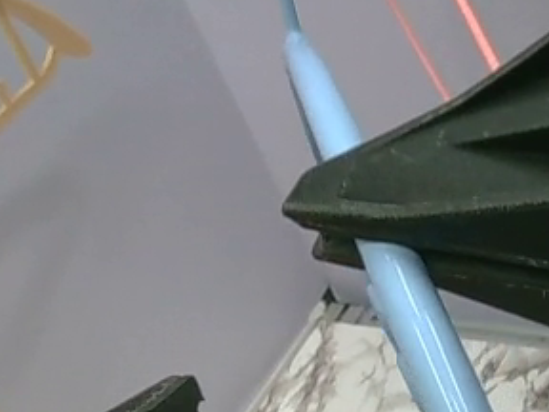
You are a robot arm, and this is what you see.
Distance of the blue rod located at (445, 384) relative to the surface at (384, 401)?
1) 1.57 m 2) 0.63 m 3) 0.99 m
2) 0.63 m
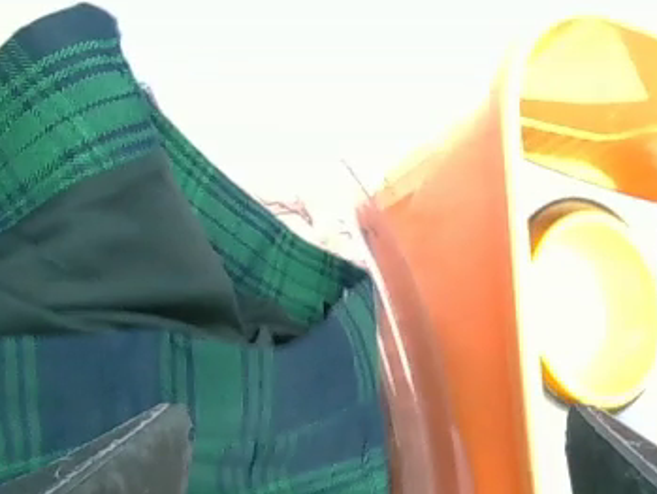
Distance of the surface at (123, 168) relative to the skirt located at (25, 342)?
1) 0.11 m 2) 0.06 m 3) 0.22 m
2) 0.06 m
